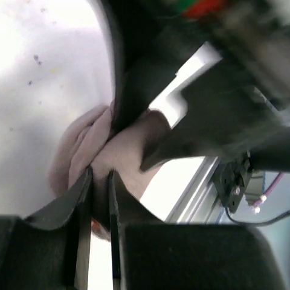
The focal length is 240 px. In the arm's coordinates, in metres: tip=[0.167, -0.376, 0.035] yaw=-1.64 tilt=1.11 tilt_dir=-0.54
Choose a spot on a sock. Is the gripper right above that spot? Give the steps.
Sock: at (77, 147)
Where the gripper would land: (102, 174)
Error right in the picture ≈ -0.009 m
Error up in the picture ≈ 0.017 m
Picture right, in the arm's axes = (cos(yaw), sin(yaw)) = (cos(-1.64), sin(-1.64)) = (-0.069, -0.998)
Picture up, in the arm's axes = (-sin(yaw), cos(yaw)) = (0.998, -0.069)
Move = error right × picture right + error up × picture up = -0.009 × (-0.069, -0.998) + 0.017 × (0.998, -0.069) = (0.018, 0.008) m
New position = tip + move = (0.167, -0.376) + (0.018, 0.008) = (0.185, -0.368) m
Distance to move = √(0.018² + 0.008²) = 0.01970 m
Lined up (within 0.02 m)? 0.01970 < 0.02, so yes
